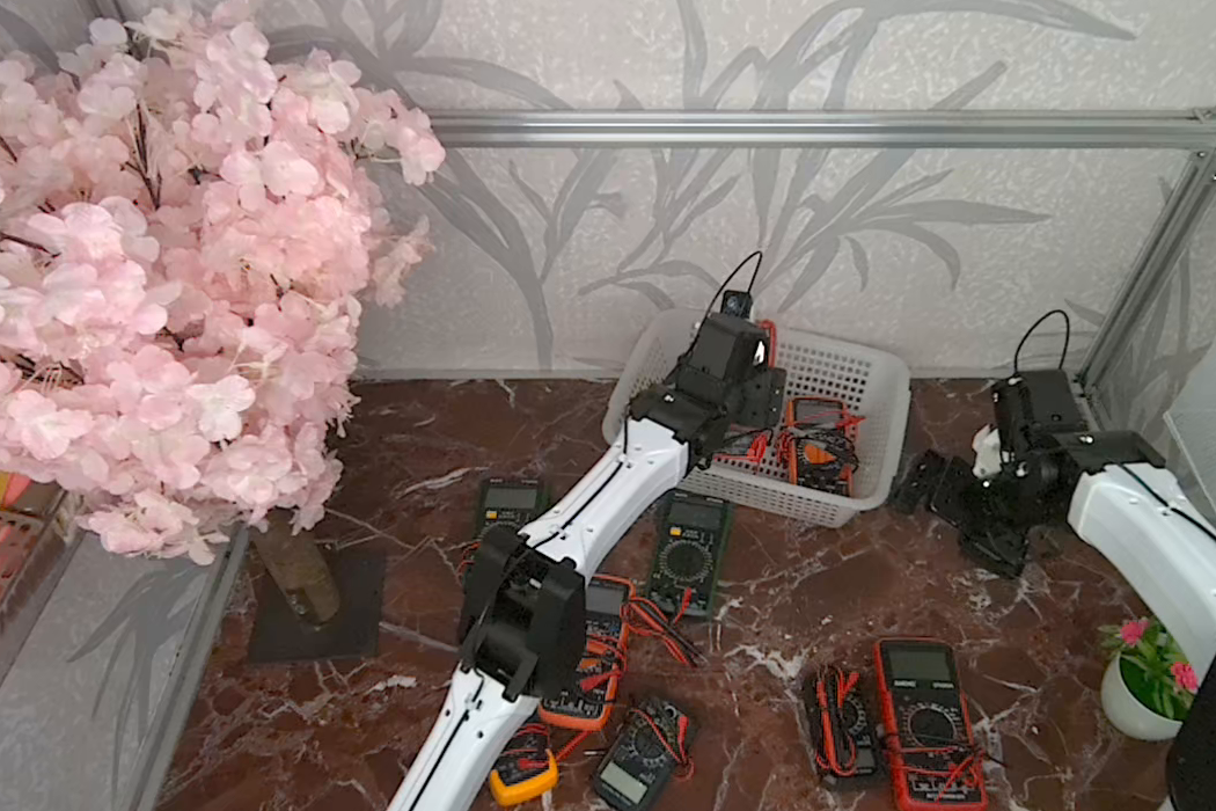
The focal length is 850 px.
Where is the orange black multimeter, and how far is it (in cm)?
(818, 447), 107.8 cm
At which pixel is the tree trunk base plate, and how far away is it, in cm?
(352, 632), 96.5 cm
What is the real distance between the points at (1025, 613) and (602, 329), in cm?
66.3
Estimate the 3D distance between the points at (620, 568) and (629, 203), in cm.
45.1
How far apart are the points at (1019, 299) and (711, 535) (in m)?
0.56
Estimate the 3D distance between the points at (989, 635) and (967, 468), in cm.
26.2
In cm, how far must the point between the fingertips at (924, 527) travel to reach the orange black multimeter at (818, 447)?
20.8
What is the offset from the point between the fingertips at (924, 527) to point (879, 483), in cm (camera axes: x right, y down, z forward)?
-2.6, -4.4, 8.2
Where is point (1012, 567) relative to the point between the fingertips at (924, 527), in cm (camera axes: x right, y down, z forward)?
6.2, 3.2, -7.5
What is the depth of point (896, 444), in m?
1.03
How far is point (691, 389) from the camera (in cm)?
84.0
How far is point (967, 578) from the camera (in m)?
1.02
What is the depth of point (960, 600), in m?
1.01
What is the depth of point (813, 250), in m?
1.12
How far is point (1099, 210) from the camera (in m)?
1.07
